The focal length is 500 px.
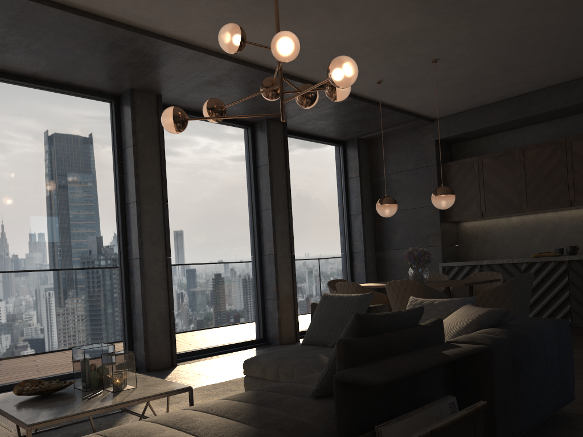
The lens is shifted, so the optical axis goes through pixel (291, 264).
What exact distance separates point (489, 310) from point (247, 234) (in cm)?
424

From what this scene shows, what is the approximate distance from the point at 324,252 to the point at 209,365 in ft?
9.79

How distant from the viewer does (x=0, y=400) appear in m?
2.98

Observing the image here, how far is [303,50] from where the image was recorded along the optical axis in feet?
15.6

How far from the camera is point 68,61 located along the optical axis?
15.0ft

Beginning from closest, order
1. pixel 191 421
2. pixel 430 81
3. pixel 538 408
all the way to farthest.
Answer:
pixel 191 421, pixel 538 408, pixel 430 81

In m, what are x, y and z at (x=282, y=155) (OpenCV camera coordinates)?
(-0.13, -1.49, 6.86)

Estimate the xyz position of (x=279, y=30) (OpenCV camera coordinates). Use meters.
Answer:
(-0.09, -1.68, 3.60)

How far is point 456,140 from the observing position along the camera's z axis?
7.49 m

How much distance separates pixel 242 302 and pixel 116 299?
5.64ft

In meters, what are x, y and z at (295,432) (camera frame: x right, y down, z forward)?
(0.01, 0.66, 1.97)

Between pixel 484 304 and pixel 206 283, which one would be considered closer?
pixel 484 304

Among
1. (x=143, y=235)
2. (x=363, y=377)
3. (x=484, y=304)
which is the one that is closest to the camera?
(x=363, y=377)

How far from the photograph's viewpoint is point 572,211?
6.52 m

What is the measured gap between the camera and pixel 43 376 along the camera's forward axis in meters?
4.88

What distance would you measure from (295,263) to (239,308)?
3.96 ft

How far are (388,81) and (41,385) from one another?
4657 mm

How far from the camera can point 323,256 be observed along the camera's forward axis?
773 centimetres

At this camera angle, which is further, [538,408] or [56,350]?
[56,350]

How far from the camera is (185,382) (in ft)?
15.4

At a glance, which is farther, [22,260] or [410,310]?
[22,260]

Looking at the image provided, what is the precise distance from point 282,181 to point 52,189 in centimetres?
292

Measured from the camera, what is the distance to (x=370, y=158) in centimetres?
820
